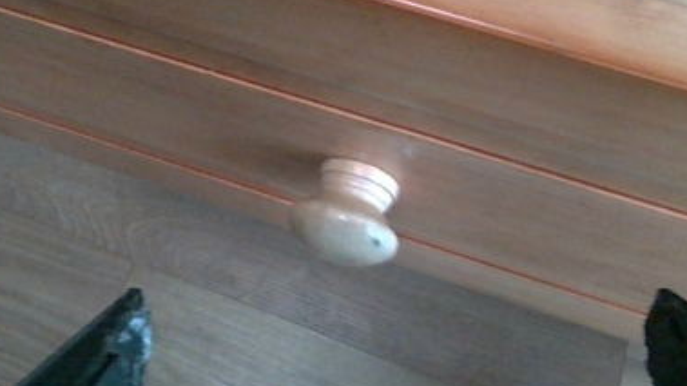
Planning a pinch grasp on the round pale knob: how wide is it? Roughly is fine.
To grasp the round pale knob, the gripper must open about 2 cm.
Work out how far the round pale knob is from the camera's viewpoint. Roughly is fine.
Looking through the camera, the round pale knob is about 15 cm away.
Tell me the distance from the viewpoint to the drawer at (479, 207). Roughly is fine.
Seen from the camera, the drawer at (479, 207) lies at a depth of 16 cm.
